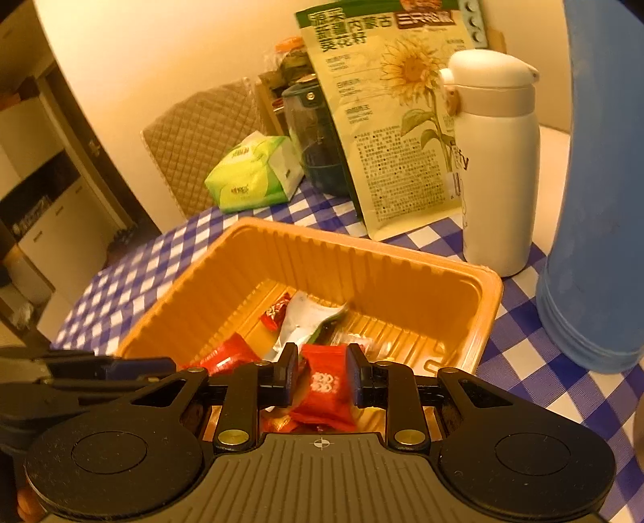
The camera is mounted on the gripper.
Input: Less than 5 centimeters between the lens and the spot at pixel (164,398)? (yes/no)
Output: no
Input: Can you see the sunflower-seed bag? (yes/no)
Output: yes
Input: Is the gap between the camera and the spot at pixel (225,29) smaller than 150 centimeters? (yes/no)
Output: yes
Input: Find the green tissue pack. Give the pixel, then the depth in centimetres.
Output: (253,177), 42.0 centimeters
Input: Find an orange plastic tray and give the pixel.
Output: (402,277)
